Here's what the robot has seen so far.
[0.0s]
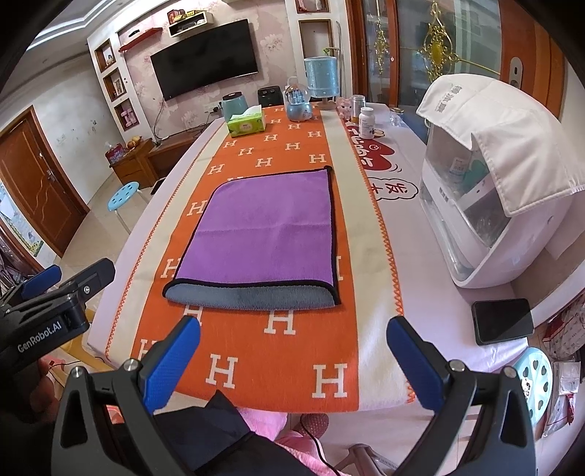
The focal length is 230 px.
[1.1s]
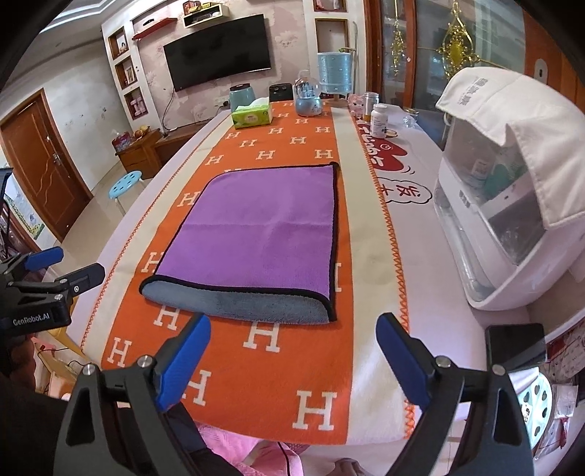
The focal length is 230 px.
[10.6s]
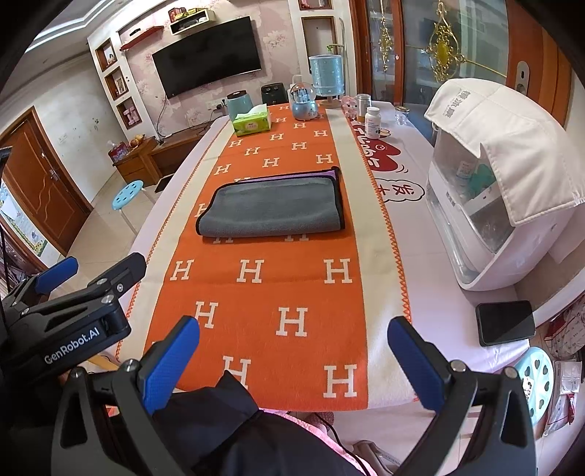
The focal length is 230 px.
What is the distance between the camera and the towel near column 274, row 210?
Approximately 44.6 centimeters
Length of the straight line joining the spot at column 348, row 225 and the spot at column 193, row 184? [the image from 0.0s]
Approximately 45.1 centimeters
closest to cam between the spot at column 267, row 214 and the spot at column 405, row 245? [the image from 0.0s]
The spot at column 405, row 245
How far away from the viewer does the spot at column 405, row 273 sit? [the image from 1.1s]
Approximately 29.1 centimeters
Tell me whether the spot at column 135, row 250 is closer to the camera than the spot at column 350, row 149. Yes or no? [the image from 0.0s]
Yes
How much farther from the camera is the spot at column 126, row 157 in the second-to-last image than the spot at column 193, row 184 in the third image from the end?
134.5 centimeters
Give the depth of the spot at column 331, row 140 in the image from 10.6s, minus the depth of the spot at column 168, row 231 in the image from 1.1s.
23.7 centimeters
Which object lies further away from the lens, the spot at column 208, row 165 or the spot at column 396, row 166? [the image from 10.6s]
The spot at column 208, row 165
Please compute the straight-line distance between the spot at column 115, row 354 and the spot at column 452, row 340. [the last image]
Approximately 60.2 centimeters
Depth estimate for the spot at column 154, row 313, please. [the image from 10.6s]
Approximately 35.5 centimeters
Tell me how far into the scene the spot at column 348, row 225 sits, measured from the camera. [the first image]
Approximately 40.5 centimeters
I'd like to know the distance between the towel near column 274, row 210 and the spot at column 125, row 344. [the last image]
Approximately 41.2 centimeters
